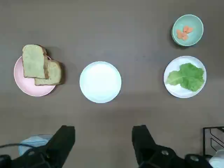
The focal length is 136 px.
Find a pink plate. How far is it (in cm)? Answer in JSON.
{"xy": [21, 84], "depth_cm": 60.7}
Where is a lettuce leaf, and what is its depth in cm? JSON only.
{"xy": [187, 75], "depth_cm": 58.9}
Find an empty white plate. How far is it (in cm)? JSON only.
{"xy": [100, 82], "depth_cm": 61.1}
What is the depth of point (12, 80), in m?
0.630
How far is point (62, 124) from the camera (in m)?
0.648
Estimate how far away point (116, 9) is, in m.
0.579
